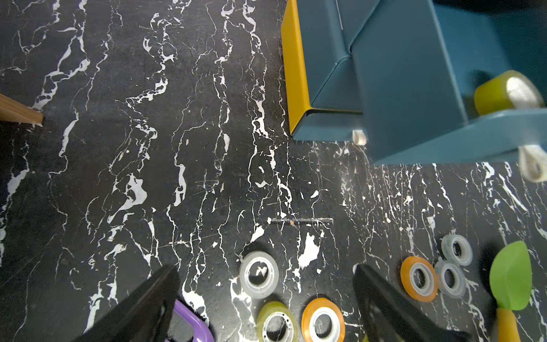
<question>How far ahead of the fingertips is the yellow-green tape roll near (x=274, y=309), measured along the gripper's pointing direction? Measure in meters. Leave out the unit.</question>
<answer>0.06</answer>
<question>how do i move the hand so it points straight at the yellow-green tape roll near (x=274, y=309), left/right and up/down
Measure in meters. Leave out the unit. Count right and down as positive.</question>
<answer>0.01, 0.15</answer>
